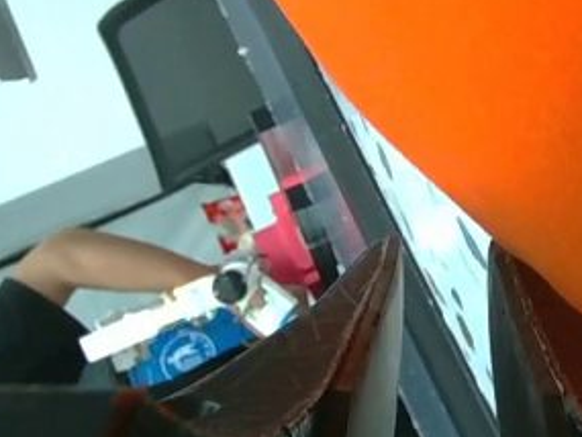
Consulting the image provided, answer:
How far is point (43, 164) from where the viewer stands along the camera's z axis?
2.536m

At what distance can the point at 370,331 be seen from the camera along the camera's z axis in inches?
4.06

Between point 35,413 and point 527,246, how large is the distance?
0.111m

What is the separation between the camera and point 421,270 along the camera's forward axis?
1.120 feet

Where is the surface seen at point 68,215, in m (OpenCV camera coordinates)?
(-0.684, -0.015, 2.714)

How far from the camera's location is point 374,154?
1.088ft

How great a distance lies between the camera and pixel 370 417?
11.0 centimetres

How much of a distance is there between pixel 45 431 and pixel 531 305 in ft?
0.269

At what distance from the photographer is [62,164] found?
2.528m

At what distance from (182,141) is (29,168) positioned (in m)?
1.003

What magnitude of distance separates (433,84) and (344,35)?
2.8 cm

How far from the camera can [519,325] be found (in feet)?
0.338

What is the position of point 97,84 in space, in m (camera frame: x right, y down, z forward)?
(-0.568, -0.405, 2.536)

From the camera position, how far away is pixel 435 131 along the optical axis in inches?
5.61

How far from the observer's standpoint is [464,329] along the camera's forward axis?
11.36 inches

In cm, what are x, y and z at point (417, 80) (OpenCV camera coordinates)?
(2.2, -2.4, 13.7)

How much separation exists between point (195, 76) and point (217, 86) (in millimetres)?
52
